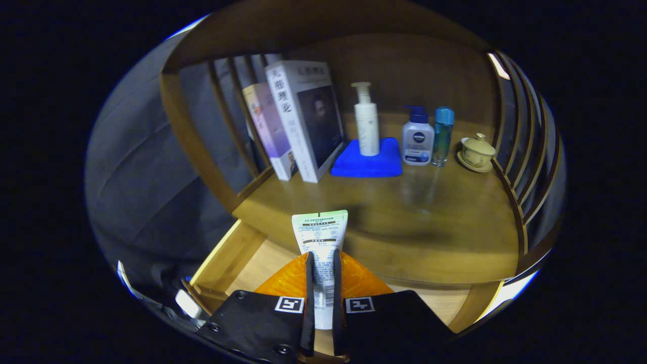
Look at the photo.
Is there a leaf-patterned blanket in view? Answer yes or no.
no
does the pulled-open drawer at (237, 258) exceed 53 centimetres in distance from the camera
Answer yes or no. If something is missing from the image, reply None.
no
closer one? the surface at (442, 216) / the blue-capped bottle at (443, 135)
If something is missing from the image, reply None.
the surface at (442, 216)
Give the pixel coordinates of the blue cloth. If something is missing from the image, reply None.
(369, 162)
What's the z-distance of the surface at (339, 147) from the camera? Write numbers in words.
thirty-eight centimetres
